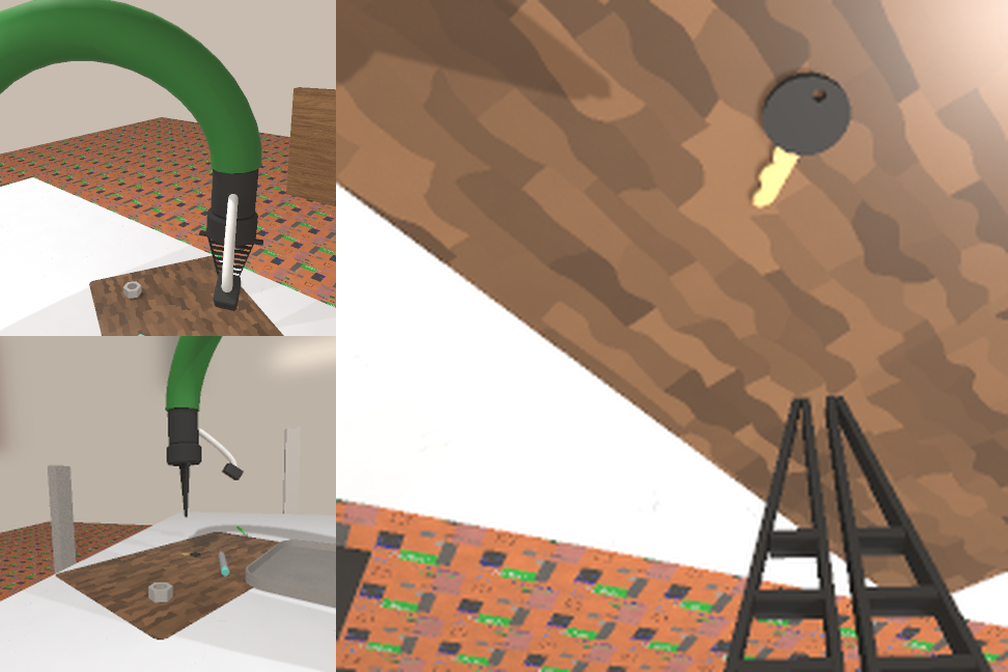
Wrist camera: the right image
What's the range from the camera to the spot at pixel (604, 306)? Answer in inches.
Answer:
The depth is 9.3 in.
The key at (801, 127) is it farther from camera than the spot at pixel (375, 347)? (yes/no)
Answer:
no
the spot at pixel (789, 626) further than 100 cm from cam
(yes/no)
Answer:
yes
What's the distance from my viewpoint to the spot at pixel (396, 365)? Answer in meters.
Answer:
Around 0.258 m.
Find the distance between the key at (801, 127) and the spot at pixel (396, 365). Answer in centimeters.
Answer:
It's about 16.4 cm.
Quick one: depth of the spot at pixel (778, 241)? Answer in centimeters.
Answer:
Estimated at 21.5 cm.
